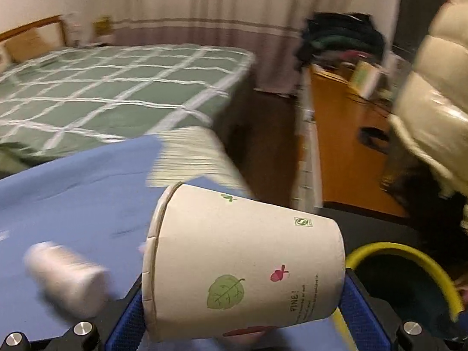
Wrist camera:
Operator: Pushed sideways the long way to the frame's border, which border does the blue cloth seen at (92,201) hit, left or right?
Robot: Right.
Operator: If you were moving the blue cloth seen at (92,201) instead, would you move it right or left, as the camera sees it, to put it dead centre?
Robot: Right.
